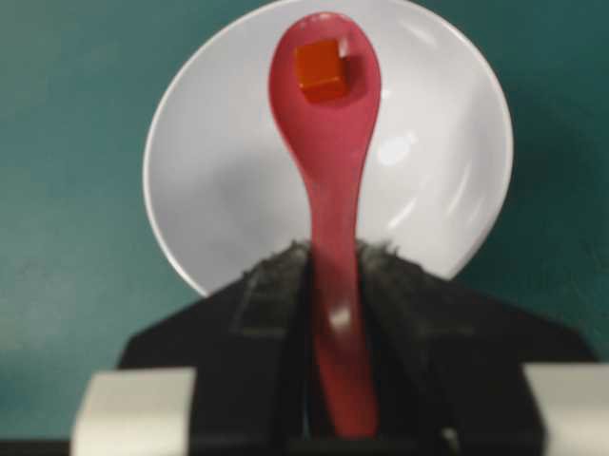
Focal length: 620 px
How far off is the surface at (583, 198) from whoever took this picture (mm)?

275mm

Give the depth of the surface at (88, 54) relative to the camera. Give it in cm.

36.2cm

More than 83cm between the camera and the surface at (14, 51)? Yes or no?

no

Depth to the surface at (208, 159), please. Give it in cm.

28.5cm

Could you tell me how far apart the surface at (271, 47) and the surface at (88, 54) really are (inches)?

5.6in

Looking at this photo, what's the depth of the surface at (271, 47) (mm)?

277mm

